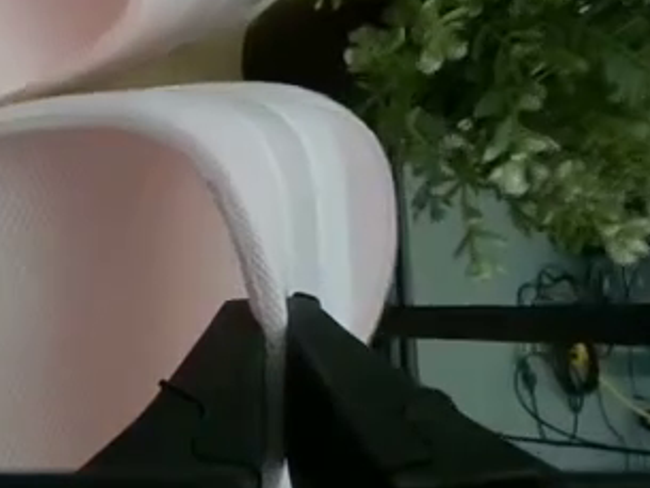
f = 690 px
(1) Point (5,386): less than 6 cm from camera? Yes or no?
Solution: no
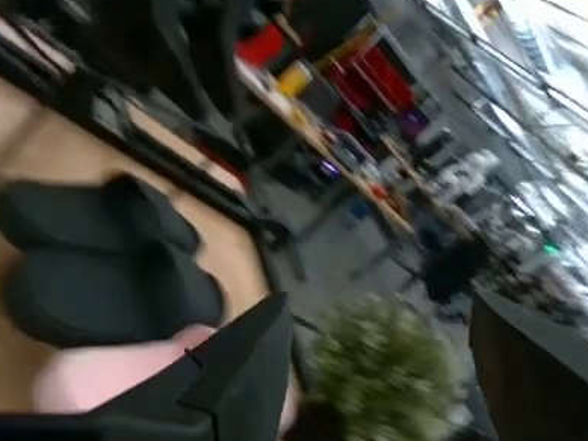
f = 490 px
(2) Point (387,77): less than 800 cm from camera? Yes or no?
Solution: yes
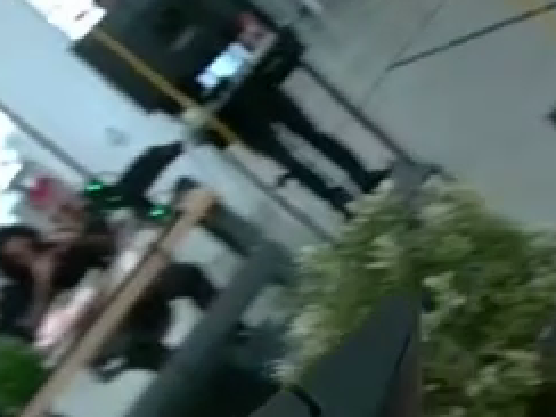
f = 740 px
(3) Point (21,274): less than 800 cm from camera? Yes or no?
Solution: yes
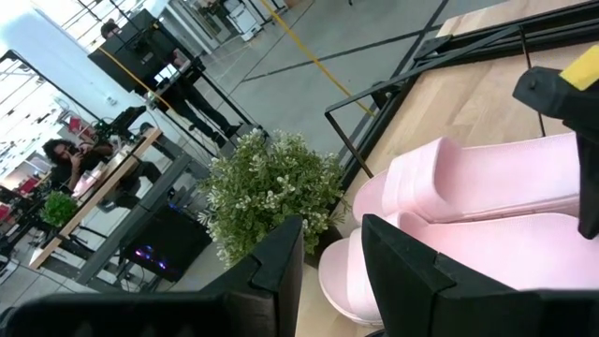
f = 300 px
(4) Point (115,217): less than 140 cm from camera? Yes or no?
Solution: no
